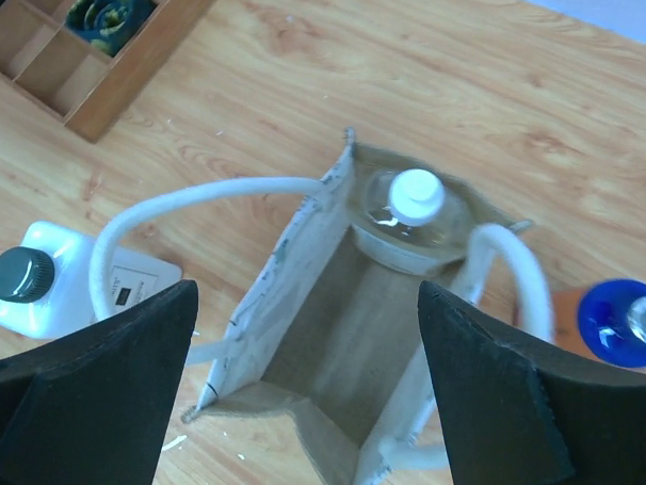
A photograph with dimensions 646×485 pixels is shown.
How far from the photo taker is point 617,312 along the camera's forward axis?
0.805ft

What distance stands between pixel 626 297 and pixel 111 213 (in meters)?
0.473

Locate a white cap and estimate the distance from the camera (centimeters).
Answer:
[417,200], 22.7 centimeters

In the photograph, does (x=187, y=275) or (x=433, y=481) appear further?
(x=187, y=275)

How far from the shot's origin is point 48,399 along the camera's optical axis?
0.230 ft

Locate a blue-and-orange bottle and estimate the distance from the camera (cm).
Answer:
[614, 320], 24.7 cm

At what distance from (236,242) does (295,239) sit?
0.547 feet

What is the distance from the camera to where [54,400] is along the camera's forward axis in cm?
7.2

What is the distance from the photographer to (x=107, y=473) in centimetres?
8.9

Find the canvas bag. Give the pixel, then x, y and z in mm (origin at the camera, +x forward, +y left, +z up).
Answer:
(278, 265), at (281, 30, -16)

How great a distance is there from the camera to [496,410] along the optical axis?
84 mm

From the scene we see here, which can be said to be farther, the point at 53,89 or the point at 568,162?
the point at 53,89

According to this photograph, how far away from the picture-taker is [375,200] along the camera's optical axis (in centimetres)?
27.7

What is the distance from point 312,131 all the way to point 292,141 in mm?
24

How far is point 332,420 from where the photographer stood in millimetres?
387

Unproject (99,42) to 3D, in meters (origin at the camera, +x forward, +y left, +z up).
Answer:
(0.439, 0.240, 0.216)

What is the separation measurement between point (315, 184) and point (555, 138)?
0.297m

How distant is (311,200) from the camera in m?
0.275

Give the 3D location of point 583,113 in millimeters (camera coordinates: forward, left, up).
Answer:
(421, -269, 133)

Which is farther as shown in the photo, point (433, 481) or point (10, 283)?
point (433, 481)
